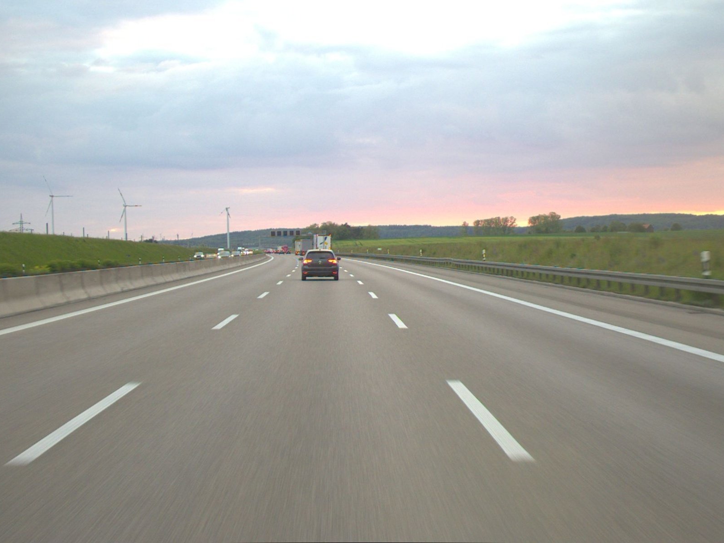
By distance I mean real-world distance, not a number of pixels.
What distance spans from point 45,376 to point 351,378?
11.6 feet

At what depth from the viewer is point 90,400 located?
14.8m

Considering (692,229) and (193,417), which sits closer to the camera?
(193,417)

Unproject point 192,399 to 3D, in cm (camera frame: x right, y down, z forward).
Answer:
(-166, 124, 1513)

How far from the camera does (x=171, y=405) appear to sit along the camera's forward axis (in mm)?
14402

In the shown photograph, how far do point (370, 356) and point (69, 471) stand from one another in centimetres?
1049

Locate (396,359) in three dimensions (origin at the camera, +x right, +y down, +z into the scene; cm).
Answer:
(44, 113, 2005)

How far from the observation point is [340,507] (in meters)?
8.85

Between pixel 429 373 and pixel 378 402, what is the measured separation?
11.0 feet

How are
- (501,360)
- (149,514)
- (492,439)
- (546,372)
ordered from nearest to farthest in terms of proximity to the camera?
(149,514) < (492,439) < (546,372) < (501,360)

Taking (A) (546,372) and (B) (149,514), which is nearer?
(B) (149,514)

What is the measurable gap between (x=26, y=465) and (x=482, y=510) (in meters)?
3.45

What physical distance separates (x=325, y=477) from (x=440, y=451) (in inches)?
58.1

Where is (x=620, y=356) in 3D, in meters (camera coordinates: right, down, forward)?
(3.43, 1.12, 20.56)

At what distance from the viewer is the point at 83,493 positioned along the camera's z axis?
30.3 feet

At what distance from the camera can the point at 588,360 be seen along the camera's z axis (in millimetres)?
19671

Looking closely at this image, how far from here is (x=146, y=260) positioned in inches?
2198

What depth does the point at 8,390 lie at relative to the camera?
15876 mm

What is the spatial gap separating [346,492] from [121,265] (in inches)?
1603

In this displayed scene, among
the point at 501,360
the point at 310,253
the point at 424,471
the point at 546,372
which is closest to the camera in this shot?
the point at 424,471

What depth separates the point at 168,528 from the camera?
27.3ft

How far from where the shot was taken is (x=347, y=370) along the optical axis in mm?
18353

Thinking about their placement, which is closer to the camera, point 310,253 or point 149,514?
point 149,514
